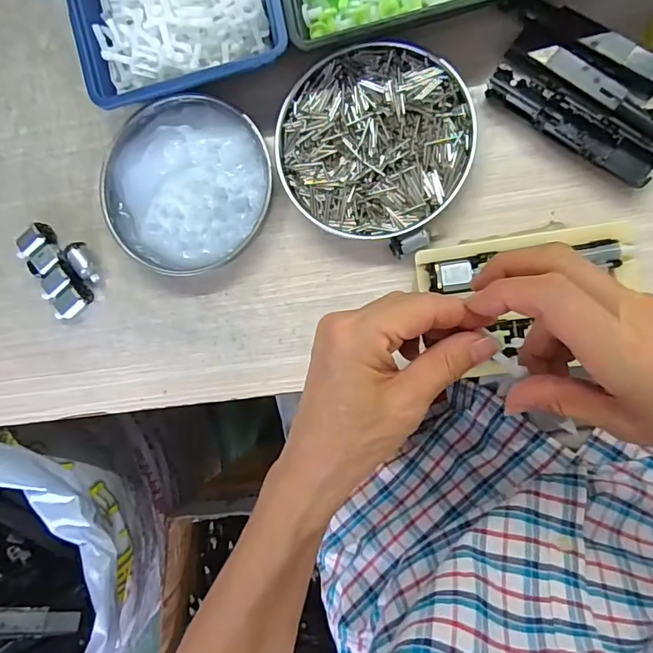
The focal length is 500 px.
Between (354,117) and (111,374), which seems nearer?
(354,117)

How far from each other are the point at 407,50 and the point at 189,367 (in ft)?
0.916

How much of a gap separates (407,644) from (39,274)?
372 mm

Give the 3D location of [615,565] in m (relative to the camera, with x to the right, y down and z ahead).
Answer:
(0.198, 0.164, 0.341)

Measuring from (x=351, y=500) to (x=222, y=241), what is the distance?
0.271m

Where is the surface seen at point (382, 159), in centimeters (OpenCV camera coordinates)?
(3.9, -11.7, 34.4)

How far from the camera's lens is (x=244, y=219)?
14.43 inches

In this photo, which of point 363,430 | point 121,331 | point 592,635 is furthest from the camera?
point 121,331

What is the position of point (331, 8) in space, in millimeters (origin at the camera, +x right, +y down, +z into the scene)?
(3, -209, 324)

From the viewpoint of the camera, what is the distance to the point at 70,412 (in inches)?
16.26

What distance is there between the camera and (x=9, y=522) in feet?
1.564

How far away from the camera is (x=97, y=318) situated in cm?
40.6

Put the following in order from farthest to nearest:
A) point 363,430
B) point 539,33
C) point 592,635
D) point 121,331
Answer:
point 121,331, point 539,33, point 592,635, point 363,430

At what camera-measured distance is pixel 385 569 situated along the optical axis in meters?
0.442

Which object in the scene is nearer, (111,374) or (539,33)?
(539,33)

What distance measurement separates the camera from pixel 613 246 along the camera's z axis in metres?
0.313

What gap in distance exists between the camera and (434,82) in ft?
1.096

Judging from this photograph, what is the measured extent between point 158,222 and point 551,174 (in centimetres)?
28.7

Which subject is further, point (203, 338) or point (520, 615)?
point (203, 338)

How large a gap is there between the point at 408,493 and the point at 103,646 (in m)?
0.283

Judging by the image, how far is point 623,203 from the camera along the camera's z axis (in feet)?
1.097

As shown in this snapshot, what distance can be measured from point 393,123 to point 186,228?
0.168 m

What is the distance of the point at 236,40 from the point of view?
1.142 ft
